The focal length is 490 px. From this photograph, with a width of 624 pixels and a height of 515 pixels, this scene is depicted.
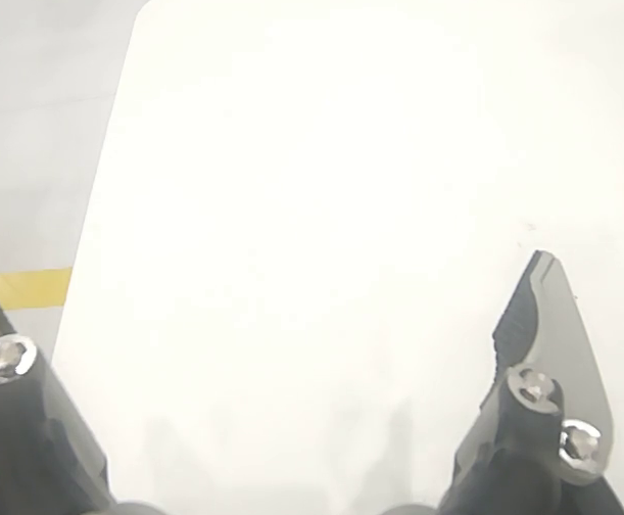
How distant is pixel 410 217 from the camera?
323 mm

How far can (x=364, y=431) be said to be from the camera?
259 mm

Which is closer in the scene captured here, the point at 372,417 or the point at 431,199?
the point at 372,417

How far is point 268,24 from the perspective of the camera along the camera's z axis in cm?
45.2

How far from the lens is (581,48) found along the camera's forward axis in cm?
38.7

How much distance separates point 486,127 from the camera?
0.354 meters

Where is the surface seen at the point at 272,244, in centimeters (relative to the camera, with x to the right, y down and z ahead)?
(-2.6, -0.9, 32.3)

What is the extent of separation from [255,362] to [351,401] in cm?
5.8

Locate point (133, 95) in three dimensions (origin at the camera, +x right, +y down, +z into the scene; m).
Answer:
(-0.160, -0.145, 0.421)

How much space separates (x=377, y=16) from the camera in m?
0.438

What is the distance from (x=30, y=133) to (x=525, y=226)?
1636 mm

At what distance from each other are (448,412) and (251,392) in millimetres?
105

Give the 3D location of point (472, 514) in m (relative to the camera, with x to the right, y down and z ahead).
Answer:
(0.022, 0.036, 0.071)

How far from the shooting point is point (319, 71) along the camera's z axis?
16.03 inches

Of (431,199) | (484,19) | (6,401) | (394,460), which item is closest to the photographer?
(6,401)

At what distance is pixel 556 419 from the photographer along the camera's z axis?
8.2cm

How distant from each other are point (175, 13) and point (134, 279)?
1.020 ft

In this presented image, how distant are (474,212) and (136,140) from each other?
0.267 meters

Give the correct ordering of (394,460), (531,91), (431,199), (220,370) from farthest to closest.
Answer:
(531,91)
(431,199)
(220,370)
(394,460)

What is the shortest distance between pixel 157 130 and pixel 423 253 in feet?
0.779

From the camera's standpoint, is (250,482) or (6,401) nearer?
(6,401)

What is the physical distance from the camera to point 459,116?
1.190ft

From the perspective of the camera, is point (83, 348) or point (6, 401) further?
point (83, 348)
